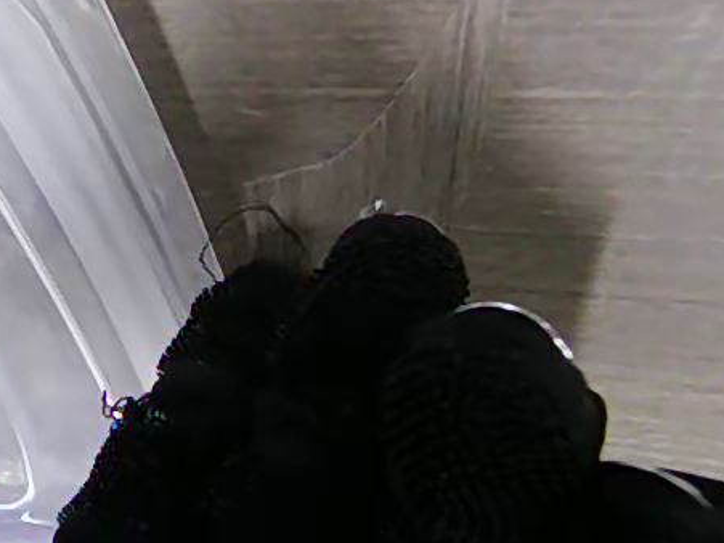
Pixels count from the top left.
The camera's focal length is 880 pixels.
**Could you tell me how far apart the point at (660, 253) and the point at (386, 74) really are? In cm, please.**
4

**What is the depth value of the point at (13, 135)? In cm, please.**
12

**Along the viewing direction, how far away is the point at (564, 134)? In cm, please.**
12

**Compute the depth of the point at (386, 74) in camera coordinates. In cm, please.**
11

